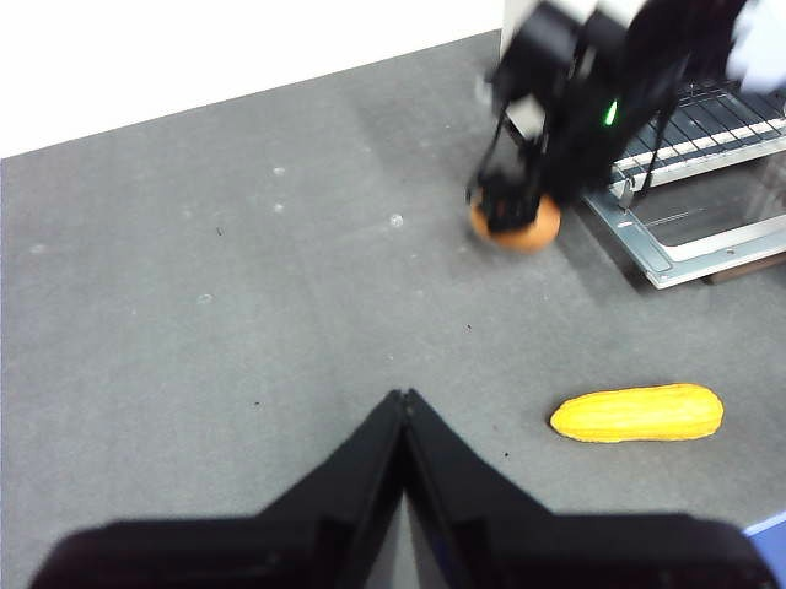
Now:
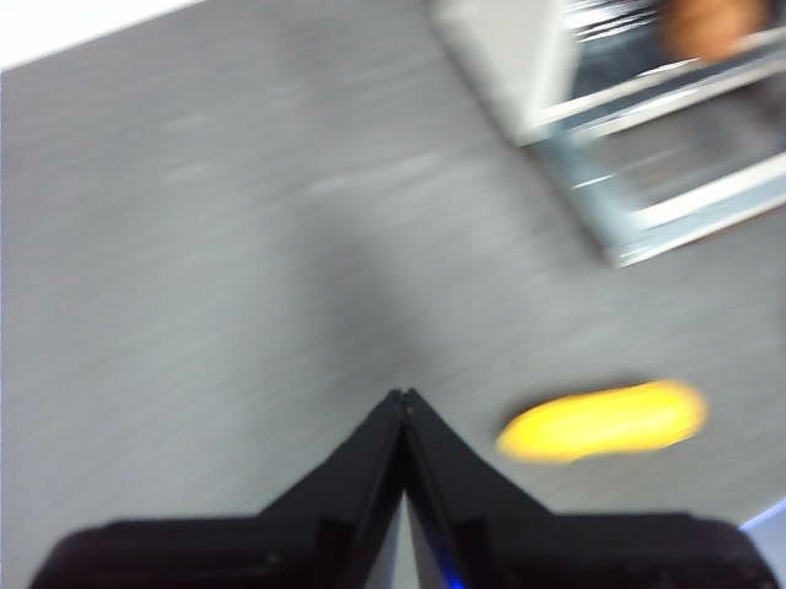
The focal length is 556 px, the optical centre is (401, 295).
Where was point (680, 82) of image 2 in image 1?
[708, 152]
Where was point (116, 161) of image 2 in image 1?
[227, 193]
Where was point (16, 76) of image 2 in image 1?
[148, 127]
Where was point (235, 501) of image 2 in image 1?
[311, 460]
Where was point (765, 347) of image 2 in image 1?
out of view
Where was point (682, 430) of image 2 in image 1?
[714, 424]
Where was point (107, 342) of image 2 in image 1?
[210, 329]
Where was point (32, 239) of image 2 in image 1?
[154, 248]
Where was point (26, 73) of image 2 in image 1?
[157, 125]
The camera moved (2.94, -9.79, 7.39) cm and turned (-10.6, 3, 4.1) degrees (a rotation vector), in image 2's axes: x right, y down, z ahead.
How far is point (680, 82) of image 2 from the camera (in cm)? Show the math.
In image 1: (708, 152)
Lens distortion: small
With the camera's turn undone = (708, 152) rotated by (10.6, -3, -4.1) degrees = (676, 19)
Disparity in y = 19 - 82 = -63 px
Pixels from centre = 19 - 295 = -276 px
Depth = (focal length * move down - pixels from centre * move ahead) / disparity = (556 * (-9.79) - (-276) * 7.39) / (-63) = (-5443.24 - (-2039.64)) / (-63) = -3403.6 / (-63) = 54.0 cm
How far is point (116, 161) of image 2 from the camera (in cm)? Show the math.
In image 1: (227, 193)
Lens distortion: small
With the camera's turn undone = (227, 193) rotated by (10.6, -3, -4.1) degrees = (173, 94)
Disparity in y = 94 - 161 = -67 px
Pixels from centre = 94 - 295 = -201 px
Depth = (focal length * move down - pixels from centre * move ahead) / disparity = (556 * (-9.79) - (-201) * 7.39) / (-67) = (-5443.24 - (-1485.39)) / (-67) = -3957.85 / (-67) = 59.1 cm
